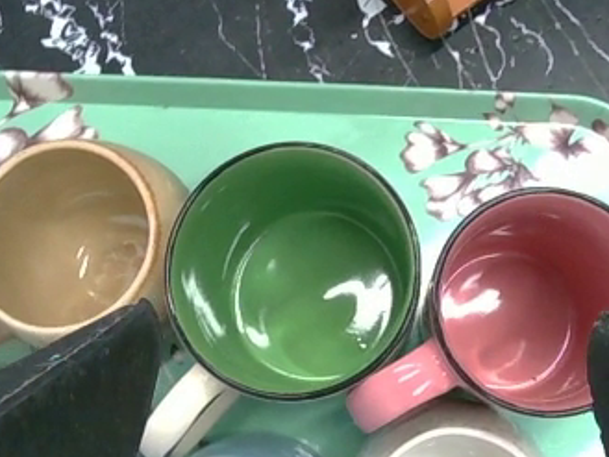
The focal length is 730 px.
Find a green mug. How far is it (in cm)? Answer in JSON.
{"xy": [293, 248], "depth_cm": 38.3}
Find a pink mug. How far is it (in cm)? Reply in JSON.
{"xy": [541, 261], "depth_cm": 36.4}
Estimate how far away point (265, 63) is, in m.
0.421
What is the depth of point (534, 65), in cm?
41.7
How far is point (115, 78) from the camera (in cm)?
40.8
